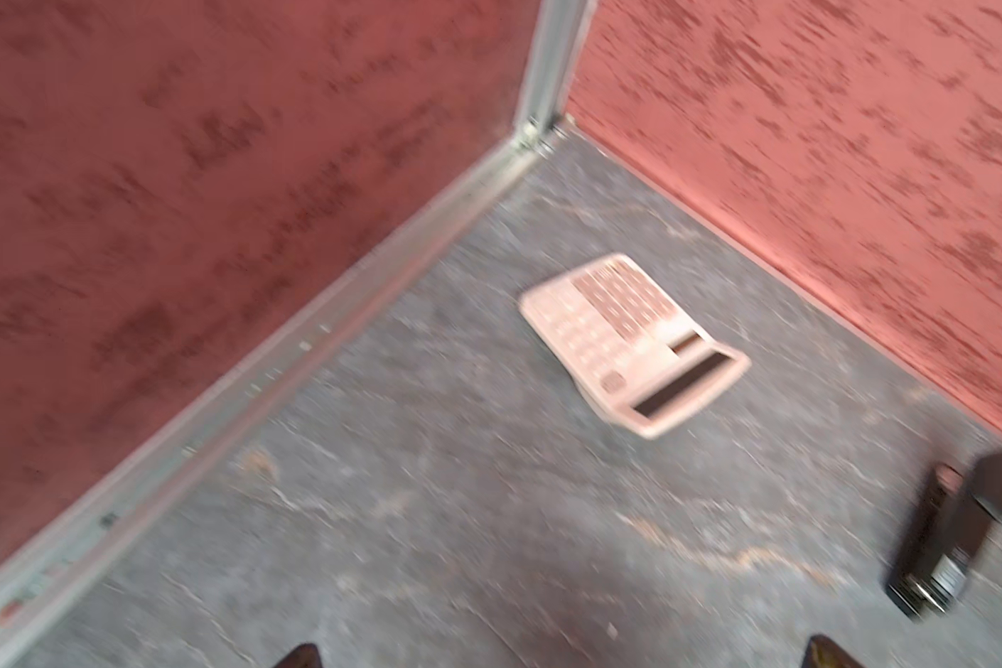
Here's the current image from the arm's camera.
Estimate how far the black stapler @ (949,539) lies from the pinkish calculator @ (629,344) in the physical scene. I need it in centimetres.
26.8 centimeters
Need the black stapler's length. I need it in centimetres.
14.7 centimeters
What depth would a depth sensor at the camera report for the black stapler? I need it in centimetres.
34.8 centimeters
